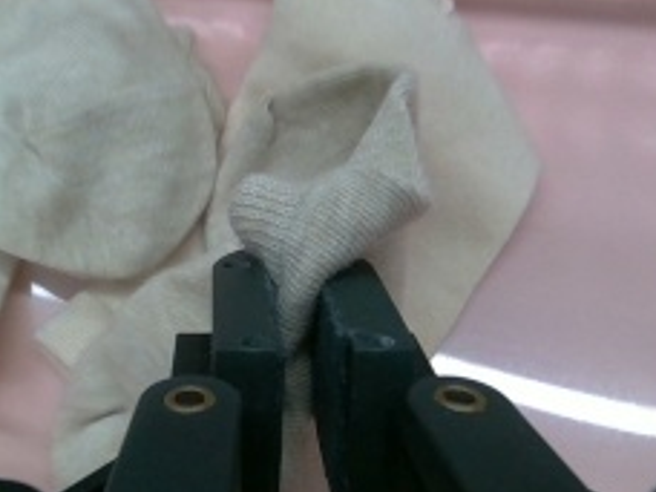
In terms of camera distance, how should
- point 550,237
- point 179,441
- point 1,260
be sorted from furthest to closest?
point 550,237 → point 1,260 → point 179,441

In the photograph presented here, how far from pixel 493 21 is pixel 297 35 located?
0.211 feet

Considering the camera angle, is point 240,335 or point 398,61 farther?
point 398,61

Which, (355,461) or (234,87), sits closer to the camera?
(355,461)

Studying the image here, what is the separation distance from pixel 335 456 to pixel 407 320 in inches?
2.97

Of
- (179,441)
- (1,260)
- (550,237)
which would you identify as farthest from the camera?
(550,237)

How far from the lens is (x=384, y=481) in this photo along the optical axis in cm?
8.1

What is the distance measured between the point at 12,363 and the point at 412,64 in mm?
126

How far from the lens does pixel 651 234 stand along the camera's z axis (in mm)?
169

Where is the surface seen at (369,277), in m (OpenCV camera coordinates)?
(0.006, 0.005, 0.098)

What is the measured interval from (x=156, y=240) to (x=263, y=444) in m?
0.09

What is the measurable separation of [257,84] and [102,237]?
5.6cm

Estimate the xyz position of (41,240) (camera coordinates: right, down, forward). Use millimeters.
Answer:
(-70, -2, 145)

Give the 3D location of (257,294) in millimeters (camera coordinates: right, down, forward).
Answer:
(-11, 7, 92)

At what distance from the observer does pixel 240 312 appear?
3.40 inches

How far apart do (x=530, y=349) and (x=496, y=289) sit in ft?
0.05

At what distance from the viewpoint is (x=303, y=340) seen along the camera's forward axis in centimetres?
9.6

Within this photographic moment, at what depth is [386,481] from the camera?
8.1 centimetres

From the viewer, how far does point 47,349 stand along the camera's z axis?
0.496 feet

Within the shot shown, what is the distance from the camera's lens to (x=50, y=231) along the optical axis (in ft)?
0.48

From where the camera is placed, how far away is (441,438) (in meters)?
0.07

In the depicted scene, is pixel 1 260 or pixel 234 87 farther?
pixel 234 87

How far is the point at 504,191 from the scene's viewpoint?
161 mm
